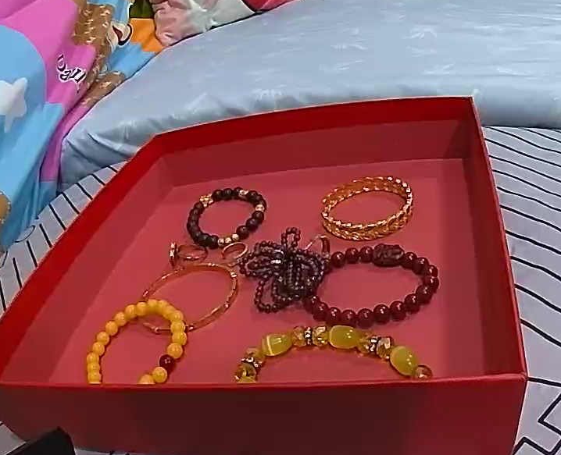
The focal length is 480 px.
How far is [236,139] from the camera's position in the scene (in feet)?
1.19

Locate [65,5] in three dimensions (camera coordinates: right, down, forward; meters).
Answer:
(-0.322, -0.326, 0.591)

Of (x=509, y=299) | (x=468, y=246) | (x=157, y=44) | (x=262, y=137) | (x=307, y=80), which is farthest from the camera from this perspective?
(x=157, y=44)

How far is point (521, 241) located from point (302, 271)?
0.12 metres

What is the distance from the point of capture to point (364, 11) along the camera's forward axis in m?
0.74

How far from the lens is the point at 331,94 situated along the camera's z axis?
0.41 m

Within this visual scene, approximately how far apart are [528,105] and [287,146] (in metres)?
0.19

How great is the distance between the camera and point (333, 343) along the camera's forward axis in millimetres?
202

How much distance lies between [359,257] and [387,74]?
0.24 metres

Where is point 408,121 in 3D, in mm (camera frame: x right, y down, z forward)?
(83, -75, 321)

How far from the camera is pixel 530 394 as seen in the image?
0.521ft

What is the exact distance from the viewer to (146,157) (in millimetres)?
363

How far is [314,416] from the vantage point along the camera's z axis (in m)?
0.14

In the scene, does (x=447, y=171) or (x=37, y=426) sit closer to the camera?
(x=37, y=426)

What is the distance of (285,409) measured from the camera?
0.457ft

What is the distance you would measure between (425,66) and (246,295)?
0.29 metres

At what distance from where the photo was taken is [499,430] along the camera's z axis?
0.13 metres

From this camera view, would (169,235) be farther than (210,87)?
No

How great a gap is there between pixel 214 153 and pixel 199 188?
0.097ft

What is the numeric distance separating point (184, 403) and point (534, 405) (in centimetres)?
12.8

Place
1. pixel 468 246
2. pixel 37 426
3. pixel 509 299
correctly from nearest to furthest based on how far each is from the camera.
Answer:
pixel 509 299 → pixel 37 426 → pixel 468 246

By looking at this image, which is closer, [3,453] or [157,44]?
[3,453]

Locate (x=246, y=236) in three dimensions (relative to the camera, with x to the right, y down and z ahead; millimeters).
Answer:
(-21, 5, 301)
